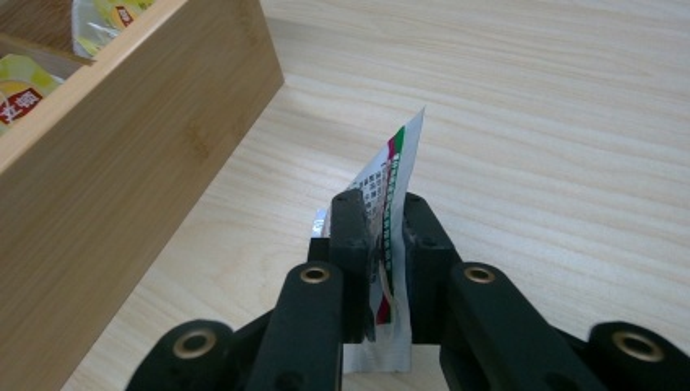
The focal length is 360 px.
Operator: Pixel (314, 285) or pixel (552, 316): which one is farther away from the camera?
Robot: pixel (552, 316)
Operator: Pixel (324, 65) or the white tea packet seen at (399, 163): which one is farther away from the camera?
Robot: pixel (324, 65)
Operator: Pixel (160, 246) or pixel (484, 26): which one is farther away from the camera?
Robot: pixel (484, 26)
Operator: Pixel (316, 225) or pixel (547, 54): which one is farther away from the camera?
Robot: pixel (547, 54)
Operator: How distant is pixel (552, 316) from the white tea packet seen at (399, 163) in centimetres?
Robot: 9.6 cm
